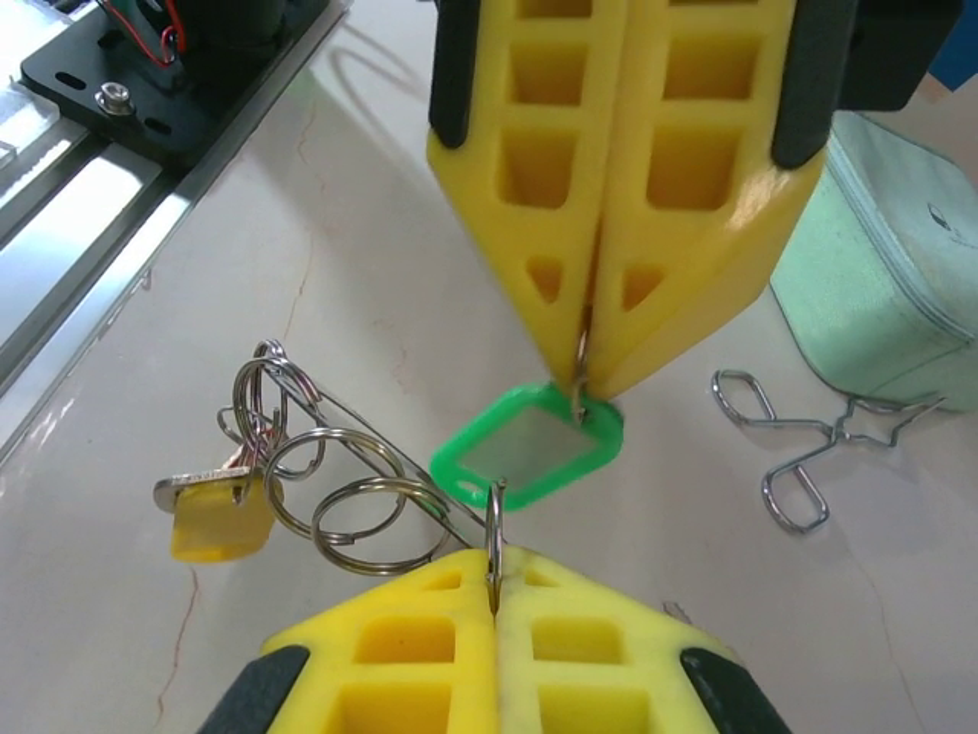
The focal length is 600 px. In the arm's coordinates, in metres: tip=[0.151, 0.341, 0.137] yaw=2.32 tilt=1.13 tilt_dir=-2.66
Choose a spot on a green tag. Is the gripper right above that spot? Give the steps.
Green tag: at (527, 447)
Where the gripper would land: (295, 670)
Error right in the picture ≈ 0.001 m
Error up in the picture ≈ 0.021 m
Picture right, in the arm's axes = (cos(yaw), sin(yaw)) = (cos(2.32), sin(2.32)) = (-0.681, 0.732)
Picture up, in the arm's axes = (-sin(yaw), cos(yaw)) = (-0.732, -0.681)
Move = error right × picture right + error up × picture up = 0.001 × (-0.681, 0.732) + 0.021 × (-0.732, -0.681) = (-0.016, -0.014) m
Target = tip + move = (0.151, 0.341) + (-0.016, -0.014) = (0.135, 0.327) m
Length of the move = √((-0.016)² + (-0.014)²) = 0.021 m
Lined up (within 0.02 m)? 0.021 ≥ 0.02, so no
